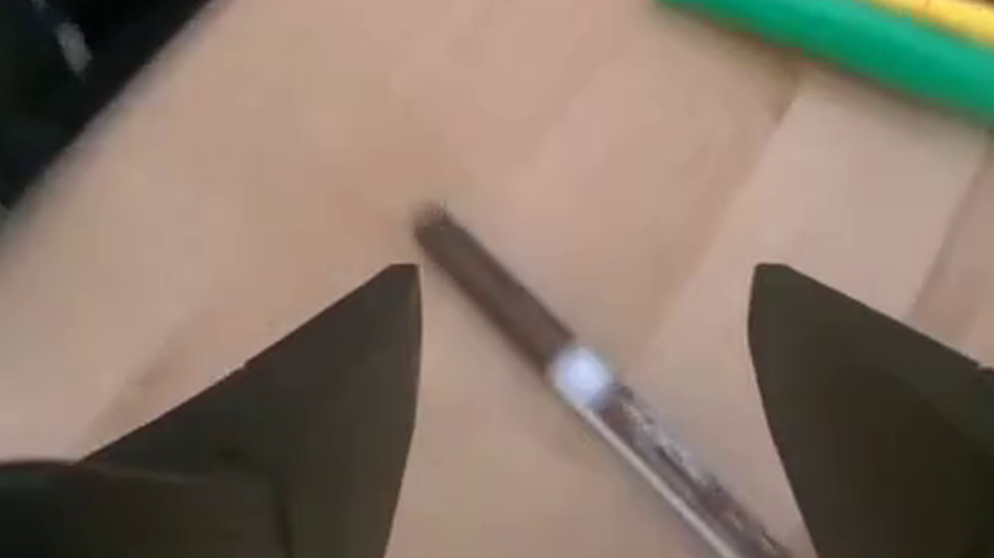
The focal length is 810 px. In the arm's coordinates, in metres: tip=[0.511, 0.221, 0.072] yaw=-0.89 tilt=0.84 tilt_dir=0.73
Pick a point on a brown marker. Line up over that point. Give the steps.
Brown marker: pixel (599, 399)
Spot straight below the gripper: (583, 397)
Gap right in the image ≈ 0.003 m
Gap up in the image ≈ 0.000 m
Image right, in the arm's axes = (cos(yaw), sin(yaw)) = (cos(-0.89), sin(-0.89)) = (0.629, -0.777)
Image up, in the arm's axes = (-sin(yaw), cos(yaw)) = (0.777, 0.629)
Move = gap right * image right + gap up * image up = 0.003 * (0.629, -0.777) + 0.000 * (0.777, 0.629) = (0.002, -0.002) m
New position = tip + move = (0.511, 0.221) + (0.002, -0.002) = (0.513, 0.219) m
Distance to move = sqrt(0.002^2 + (-0.002)^2) = 0.003 m
Lined up before the move (within 0.02 m)? 0.003 < 0.02, so yes
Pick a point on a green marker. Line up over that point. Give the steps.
Green marker: pixel (898, 61)
Spot straight below the gripper: (583, 397)
Gap right in the image ≈ 0.079 m
Gap up in the image ≈ 0.080 m
Image right, in the arm's axes = (cos(yaw), sin(yaw)) = (cos(-0.89), sin(-0.89)) = (0.629, -0.777)
Image up, in the arm's axes = (-sin(yaw), cos(yaw)) = (0.777, 0.629)
Move = gap right * image right + gap up * image up = 0.079 * (0.629, -0.777) + 0.080 * (0.777, 0.629) = (0.112, -0.011) m
New position = tip + move = (0.511, 0.221) + (0.112, -0.011) = (0.623, 0.210) m
Distance to move = sqrt(0.112^2 + (-0.011)^2) = 0.113 m
Lined up before the move (within 0.02 m)? 0.113 >= 0.02, so no
